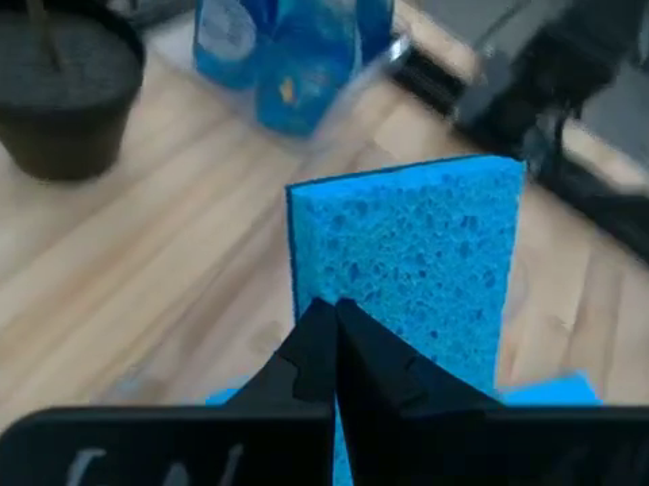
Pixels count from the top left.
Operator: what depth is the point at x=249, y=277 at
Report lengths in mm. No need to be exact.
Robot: Around 343 millimeters.
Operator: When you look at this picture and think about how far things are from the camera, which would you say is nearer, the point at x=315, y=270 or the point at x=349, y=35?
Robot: The point at x=315, y=270.
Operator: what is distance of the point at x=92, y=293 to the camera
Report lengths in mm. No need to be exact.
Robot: 293 millimeters, roughly.
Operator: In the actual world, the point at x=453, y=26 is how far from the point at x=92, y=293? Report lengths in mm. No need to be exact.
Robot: roughly 2729 millimeters
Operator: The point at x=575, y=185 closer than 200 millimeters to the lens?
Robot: nope
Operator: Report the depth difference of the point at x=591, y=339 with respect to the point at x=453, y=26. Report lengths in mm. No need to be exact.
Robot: Depth difference is -2093 millimeters.
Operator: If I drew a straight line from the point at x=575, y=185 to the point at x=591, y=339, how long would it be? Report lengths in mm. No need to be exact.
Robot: Around 184 millimeters.
